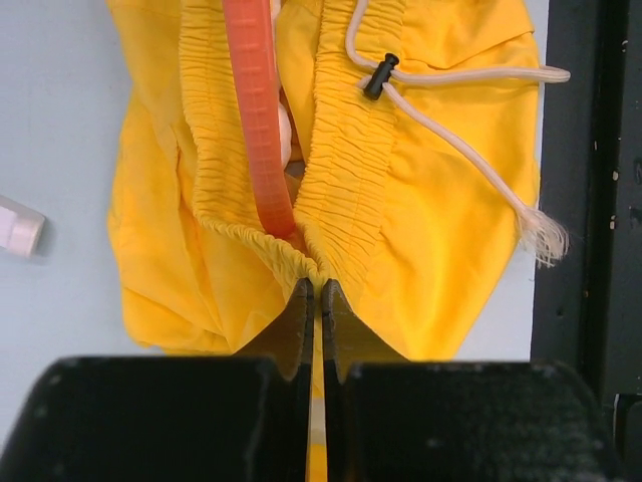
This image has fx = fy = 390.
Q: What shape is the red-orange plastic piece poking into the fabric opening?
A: A long, narrow strip with a rounded end
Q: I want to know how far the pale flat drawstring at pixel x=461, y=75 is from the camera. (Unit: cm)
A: 20.4 cm
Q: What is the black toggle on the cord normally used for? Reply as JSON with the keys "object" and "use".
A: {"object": "black toggle", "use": "holding a drawstring cord in place so it stays tightened"}
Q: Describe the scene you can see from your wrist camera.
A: A yellow fabric item with a gathered elastic edge lies on a pale surface, and your dark gripper fingertips are at that edge. A red-orange plastic strip sits in the fabric's opening, and a whitish cord with a black toggle lies across the cloth. A small white object is at the left, and a dark strip runs down the right side.
